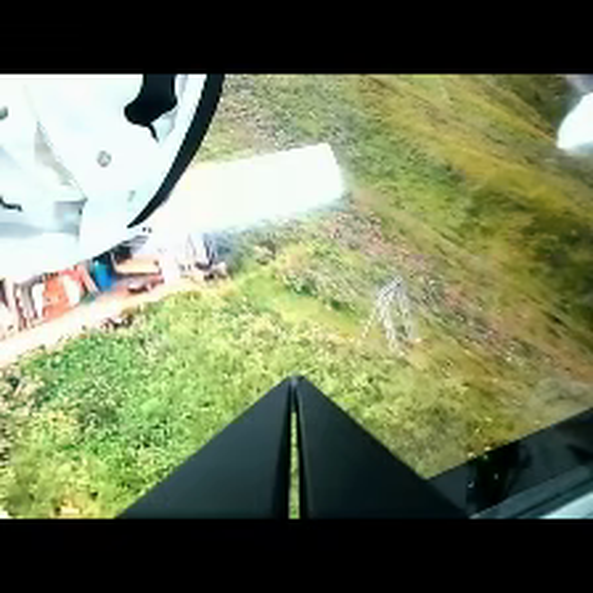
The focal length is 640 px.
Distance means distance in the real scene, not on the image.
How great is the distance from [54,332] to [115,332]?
43 mm

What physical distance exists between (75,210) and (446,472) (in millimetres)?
363

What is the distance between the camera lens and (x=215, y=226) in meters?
0.515

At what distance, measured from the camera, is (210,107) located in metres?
0.532

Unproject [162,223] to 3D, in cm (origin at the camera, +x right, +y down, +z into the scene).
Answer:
(-9.0, -6.6, 50.5)

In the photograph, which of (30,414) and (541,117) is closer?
(30,414)

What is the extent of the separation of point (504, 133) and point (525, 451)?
0.298 m

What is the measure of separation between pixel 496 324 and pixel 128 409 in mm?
324

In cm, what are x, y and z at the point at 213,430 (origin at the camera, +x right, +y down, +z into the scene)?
(-4.8, 9.3, 47.7)

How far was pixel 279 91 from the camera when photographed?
55.7 centimetres

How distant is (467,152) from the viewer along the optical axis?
595 mm

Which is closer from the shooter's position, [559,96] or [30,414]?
[30,414]

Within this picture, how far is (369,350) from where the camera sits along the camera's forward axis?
52.6cm

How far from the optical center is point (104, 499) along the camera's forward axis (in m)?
0.449

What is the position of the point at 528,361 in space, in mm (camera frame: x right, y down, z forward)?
(223, 49, 564)

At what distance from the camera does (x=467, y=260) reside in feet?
1.867

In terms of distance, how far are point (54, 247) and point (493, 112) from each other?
425 millimetres

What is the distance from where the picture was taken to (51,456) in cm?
44.6

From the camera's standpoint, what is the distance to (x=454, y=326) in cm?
55.1

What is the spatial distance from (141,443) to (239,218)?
19.4cm
